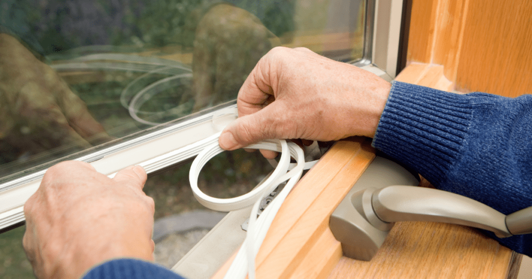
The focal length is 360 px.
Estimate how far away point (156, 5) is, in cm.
43.3
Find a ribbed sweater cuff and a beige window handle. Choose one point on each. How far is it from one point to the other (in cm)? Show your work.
Ribbed sweater cuff: pixel (423, 128), depth ≈ 38.4 cm
Beige window handle: pixel (435, 208), depth ≈ 32.4 cm
Gap across the image ≈ 7.5 cm
Depth gap = 38.4 - 32.4 = 6.0 cm
Straight-line distance = √(gap across the image² + depth gap²) = √(7.5² + 6.0²) = 9.6 cm
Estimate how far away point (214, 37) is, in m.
0.524
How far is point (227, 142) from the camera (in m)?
0.439
